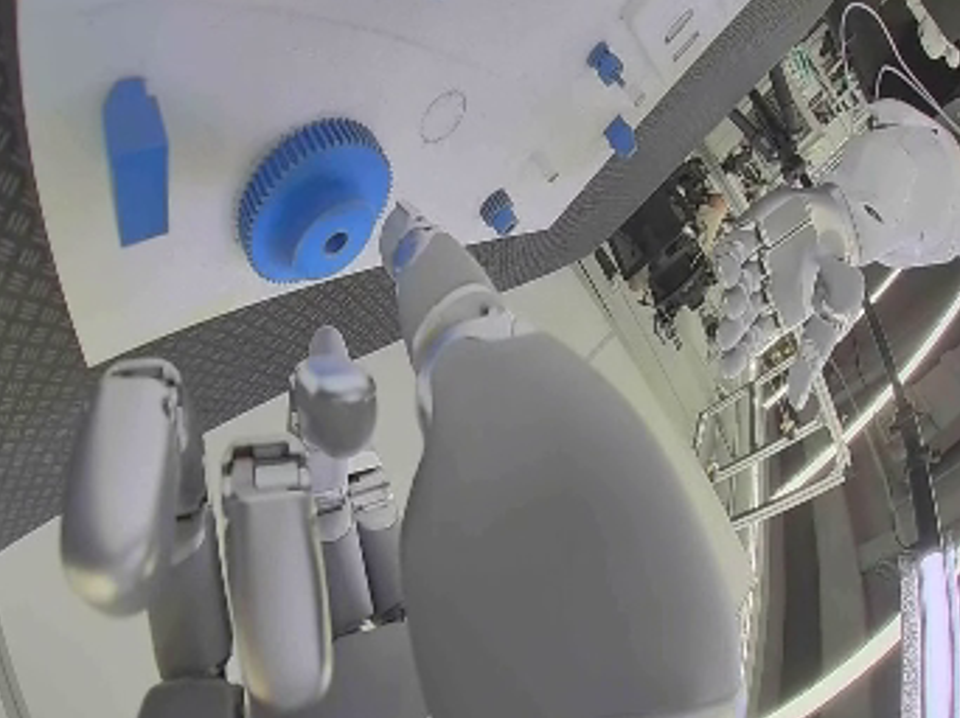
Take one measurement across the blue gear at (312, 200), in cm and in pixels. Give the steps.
Physical span ≈ 5.7 cm
Opposite edges: (272, 282), (352, 122)
Span in the image = √((352 − 272)² + (282 − 122)²) = 179 px
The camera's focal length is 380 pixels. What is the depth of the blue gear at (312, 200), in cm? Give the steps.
Depth = focal length × physical span ÷ span in the image = 380 × 5.7 ÷ 179 = 12.1 cm
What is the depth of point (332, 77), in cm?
10.3
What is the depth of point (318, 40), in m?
0.089
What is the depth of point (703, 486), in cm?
112.8
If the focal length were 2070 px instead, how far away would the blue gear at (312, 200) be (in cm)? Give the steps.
Depth = focal length × physical span ÷ span in the image = 2070 × 5.7 ÷ 179 = 65.9 cm
